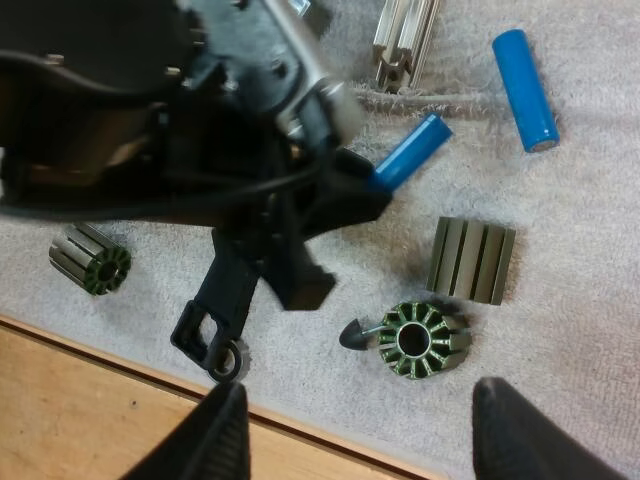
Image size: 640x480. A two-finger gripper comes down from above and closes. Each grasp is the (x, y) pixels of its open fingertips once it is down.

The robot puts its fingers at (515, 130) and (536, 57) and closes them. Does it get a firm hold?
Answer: No

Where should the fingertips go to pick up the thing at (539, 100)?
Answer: [[489, 108], [564, 78]]

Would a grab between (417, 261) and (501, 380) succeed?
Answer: No

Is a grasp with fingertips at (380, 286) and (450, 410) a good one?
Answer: Yes

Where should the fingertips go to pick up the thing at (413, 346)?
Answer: [[374, 326], [496, 348]]

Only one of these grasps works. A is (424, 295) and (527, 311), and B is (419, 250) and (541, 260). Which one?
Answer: B

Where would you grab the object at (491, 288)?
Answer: [[423, 252], [533, 272]]

